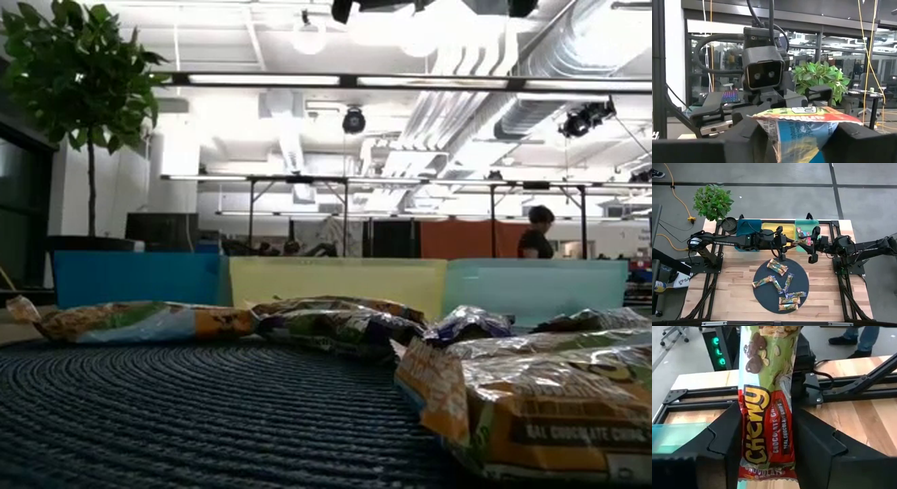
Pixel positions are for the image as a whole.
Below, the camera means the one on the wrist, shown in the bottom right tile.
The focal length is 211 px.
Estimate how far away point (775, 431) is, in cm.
8.7
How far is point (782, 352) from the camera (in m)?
0.087
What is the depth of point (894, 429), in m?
0.441
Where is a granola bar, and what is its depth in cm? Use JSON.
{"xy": [764, 375], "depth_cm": 8.6}
